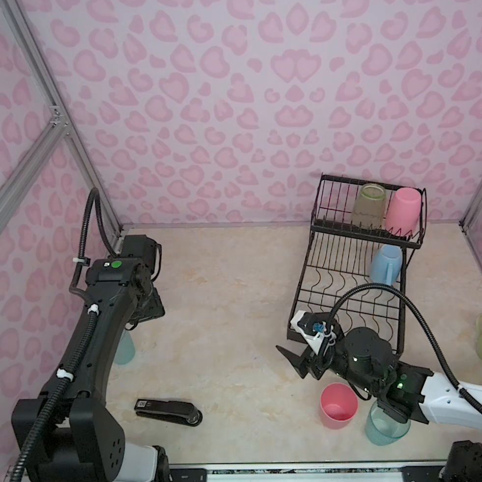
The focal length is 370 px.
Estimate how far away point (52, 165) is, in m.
0.939
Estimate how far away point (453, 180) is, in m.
1.137
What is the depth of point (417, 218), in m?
0.909
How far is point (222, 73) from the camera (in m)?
0.900
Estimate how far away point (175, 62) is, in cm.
87.8
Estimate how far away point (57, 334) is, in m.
0.956
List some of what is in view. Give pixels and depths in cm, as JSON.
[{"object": "black wire dish rack", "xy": [423, 197], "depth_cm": 87.0}]
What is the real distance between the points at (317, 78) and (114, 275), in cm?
68.4
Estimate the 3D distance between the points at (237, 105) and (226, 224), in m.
0.415
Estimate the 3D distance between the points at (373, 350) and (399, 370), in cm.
9.0
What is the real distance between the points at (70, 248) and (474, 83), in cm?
114.3
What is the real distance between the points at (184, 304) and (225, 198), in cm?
36.6
